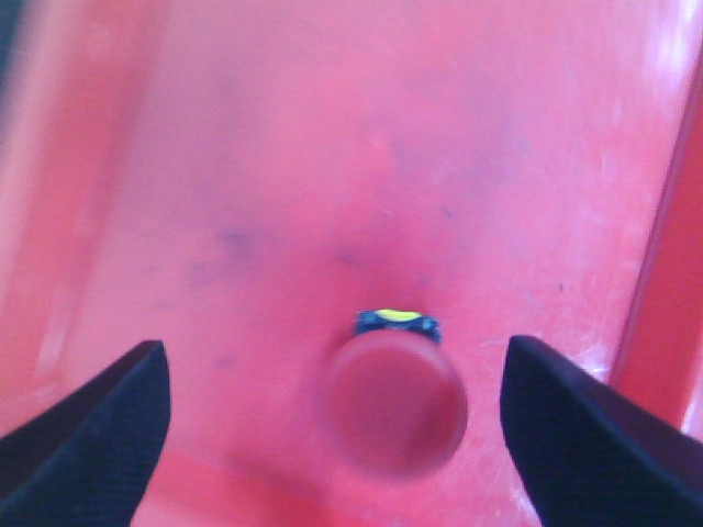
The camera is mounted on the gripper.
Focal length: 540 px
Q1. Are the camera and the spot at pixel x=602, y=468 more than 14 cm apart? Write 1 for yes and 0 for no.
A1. 0

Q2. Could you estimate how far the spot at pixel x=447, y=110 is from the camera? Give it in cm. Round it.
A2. 22 cm.

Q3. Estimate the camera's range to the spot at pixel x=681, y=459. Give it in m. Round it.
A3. 0.08 m.

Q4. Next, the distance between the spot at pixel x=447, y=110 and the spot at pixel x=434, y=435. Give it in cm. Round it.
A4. 13 cm.

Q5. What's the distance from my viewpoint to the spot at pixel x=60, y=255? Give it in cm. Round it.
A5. 24 cm.

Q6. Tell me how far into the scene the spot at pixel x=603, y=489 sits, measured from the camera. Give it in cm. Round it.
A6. 7 cm.

